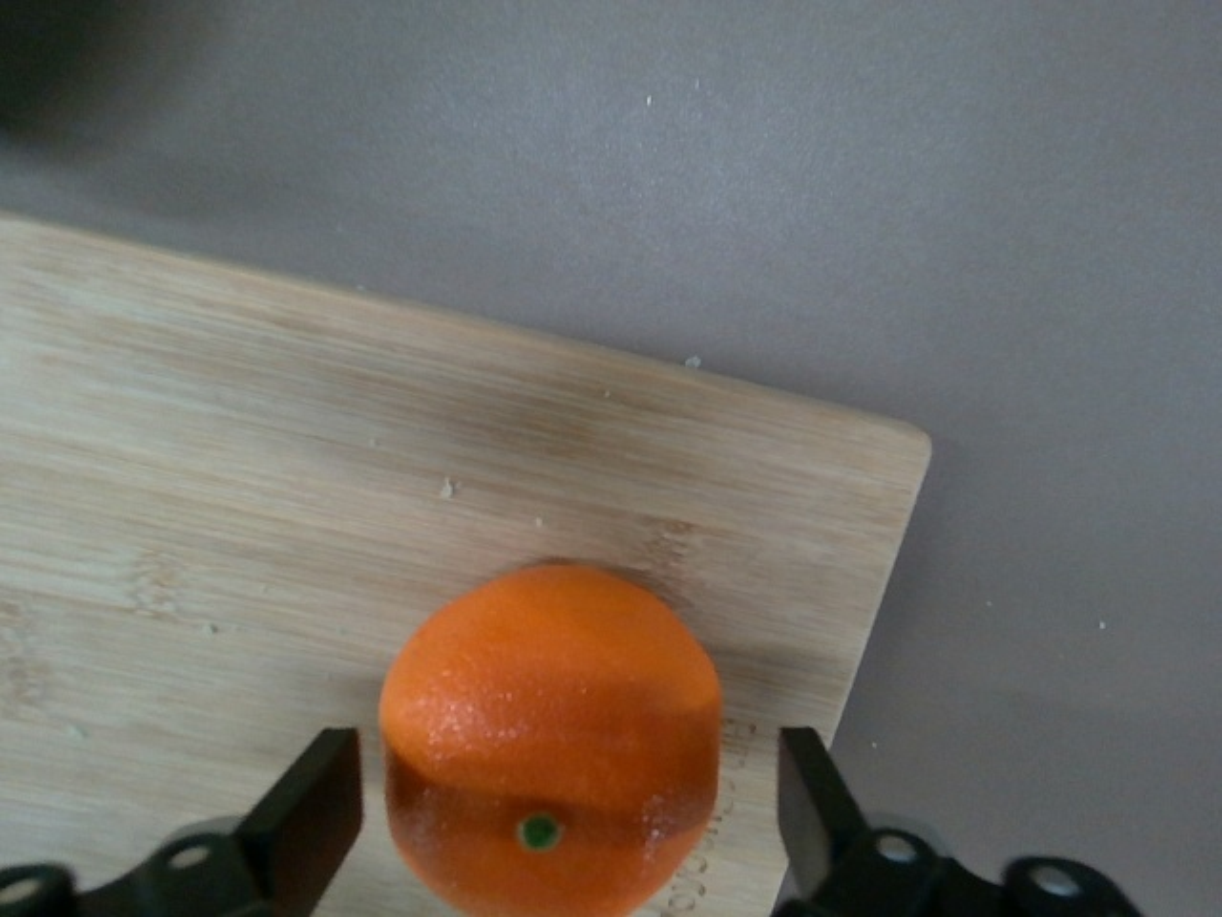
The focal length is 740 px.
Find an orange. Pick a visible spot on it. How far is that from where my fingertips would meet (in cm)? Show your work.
Where the fingertips would meet: pixel (570, 746), depth: about 16.4 cm
Orange: pixel (550, 717), depth: about 13.4 cm
Ahead = object depth - fingertip depth = 13.4 - 16.4 = -3.0 cm
Right of the fingertips: about -0.2 cm
Down from the fingertips: about -1.7 cm
Distance = sqrt(ahead^2 + right^2 + down^2) = sqrt((-3.0)^2 + (-0.2)^2 + (-1.7)^2) = 3.5 cm
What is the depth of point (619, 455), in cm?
17.8
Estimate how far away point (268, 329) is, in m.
0.170
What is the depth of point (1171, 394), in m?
0.188
